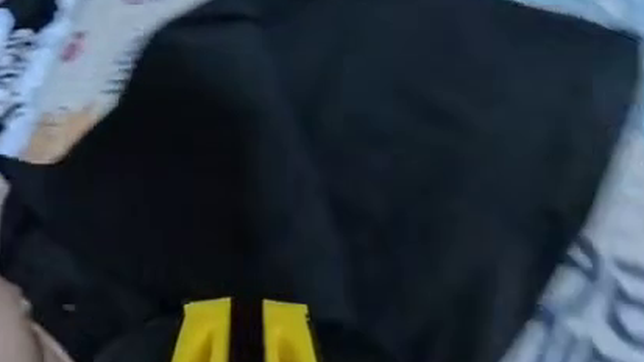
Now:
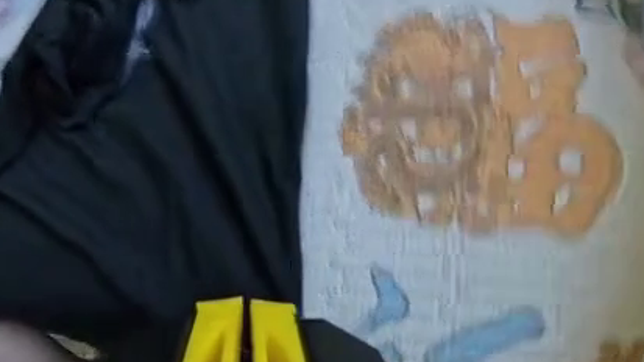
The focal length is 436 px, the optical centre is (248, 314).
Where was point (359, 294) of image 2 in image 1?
out of view
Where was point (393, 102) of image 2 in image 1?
out of view
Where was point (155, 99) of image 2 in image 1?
[450, 186]
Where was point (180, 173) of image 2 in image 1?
[488, 357]
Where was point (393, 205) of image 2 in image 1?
out of view
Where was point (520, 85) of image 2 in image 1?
out of view
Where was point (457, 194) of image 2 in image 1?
out of view
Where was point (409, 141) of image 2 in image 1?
out of view
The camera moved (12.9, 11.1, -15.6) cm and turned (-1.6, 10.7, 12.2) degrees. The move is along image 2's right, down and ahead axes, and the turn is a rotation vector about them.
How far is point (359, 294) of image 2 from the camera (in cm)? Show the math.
Same point in image 1: out of view, so can't triangulate
Depth by eye ≈ 28.6 cm
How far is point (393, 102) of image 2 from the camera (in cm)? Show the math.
Same point in image 1: out of view, so can't triangulate
Depth by eye ≈ 27.9 cm
